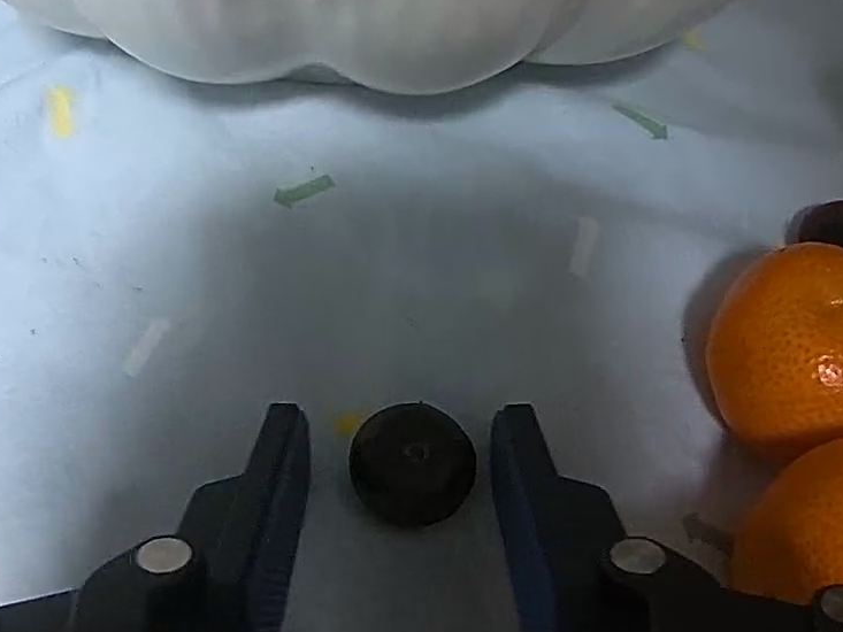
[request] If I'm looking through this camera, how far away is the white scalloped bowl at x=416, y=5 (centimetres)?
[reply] Roughly 11.9 cm from the viewpoint.
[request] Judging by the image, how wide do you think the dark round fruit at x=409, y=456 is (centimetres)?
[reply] I'd say 2.1 cm.
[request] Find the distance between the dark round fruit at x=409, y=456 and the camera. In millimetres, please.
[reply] It's about 115 mm away.
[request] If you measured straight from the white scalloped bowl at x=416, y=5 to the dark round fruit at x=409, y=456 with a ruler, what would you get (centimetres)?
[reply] Somewhere around 7.8 cm.
